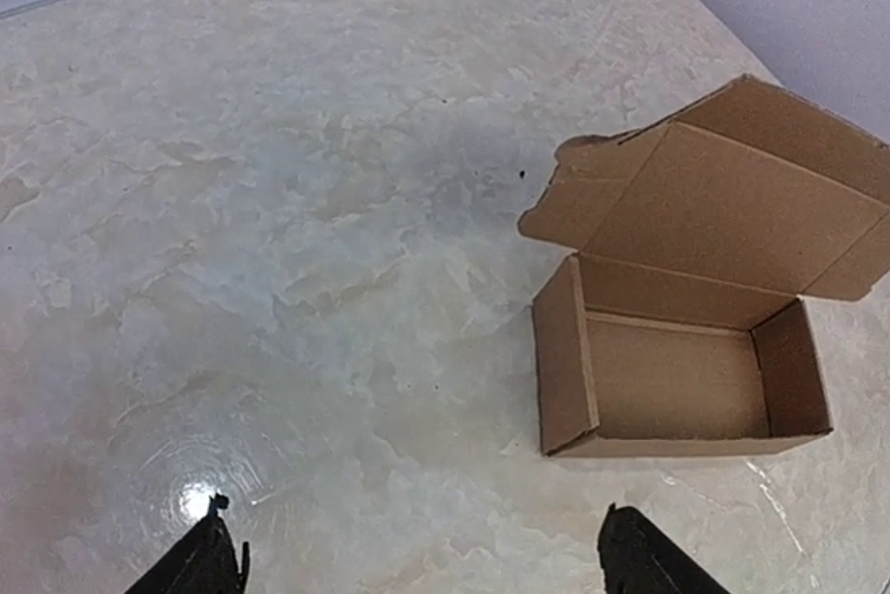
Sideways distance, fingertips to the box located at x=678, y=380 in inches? right: 6.4
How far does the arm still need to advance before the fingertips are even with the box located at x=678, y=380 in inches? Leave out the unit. 7.5
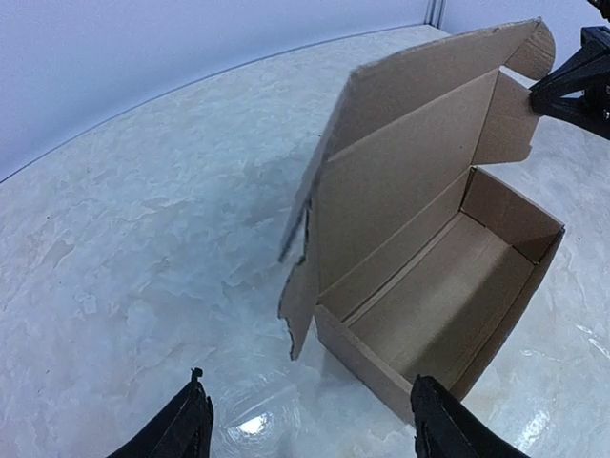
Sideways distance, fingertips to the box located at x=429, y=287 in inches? right: 3.7
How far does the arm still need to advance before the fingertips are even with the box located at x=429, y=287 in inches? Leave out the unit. 5.3
